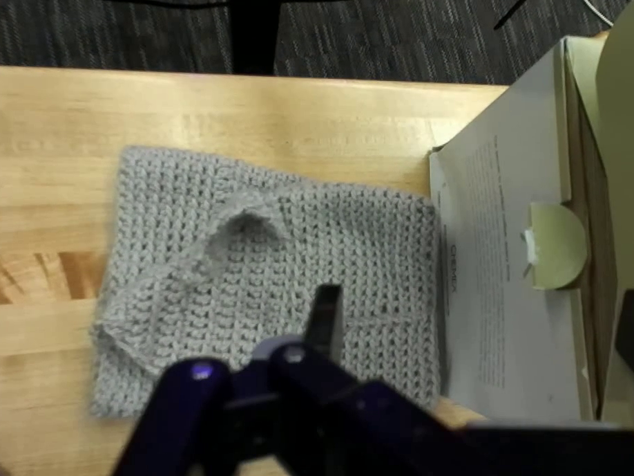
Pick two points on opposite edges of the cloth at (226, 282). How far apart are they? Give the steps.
Actual span ≈ 18.2 cm
Opposite edges: (102, 282), (438, 282)
Span in the image = 438 - 102 = 336 px
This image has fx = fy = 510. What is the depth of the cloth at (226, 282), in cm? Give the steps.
Distance from the camera = focal length × actual span / span in the image = 510 × 18.2 / 336 = 27.6 cm
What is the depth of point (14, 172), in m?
0.27
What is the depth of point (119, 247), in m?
0.27
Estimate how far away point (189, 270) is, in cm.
24.3
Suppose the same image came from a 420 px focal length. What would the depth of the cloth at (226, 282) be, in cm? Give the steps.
Distance from the camera = focal length × actual span / span in the image = 420 × 18.2 / 336 = 22.8 cm
